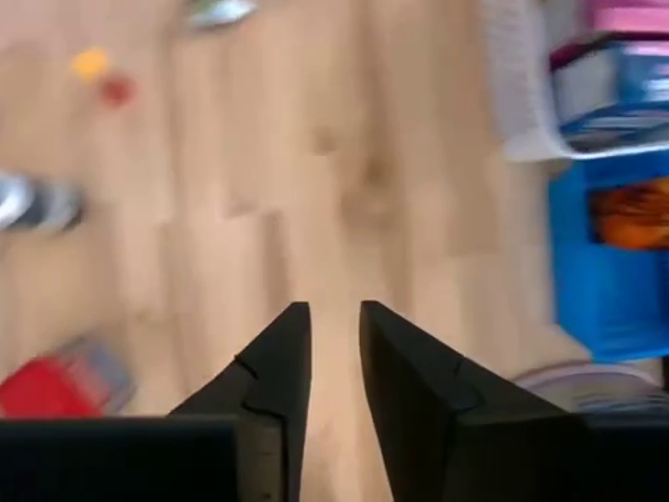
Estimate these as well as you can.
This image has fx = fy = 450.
For the fingertips to be even with the blue bin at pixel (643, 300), the arm must advance 24.7 cm.
The side-to-side move that centers the gripper on the blue bin is 28.1 cm to the right.
